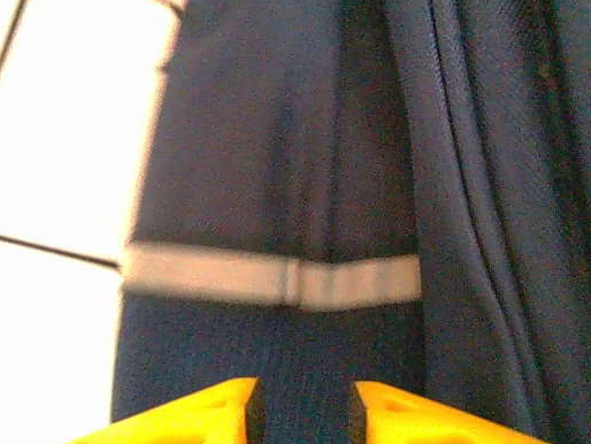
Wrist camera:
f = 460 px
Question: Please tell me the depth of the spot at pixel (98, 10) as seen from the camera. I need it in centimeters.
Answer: approx. 16.5 centimeters

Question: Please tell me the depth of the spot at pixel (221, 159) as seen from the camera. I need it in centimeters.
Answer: approx. 17.0 centimeters

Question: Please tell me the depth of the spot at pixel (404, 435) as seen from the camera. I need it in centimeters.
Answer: approx. 6.7 centimeters

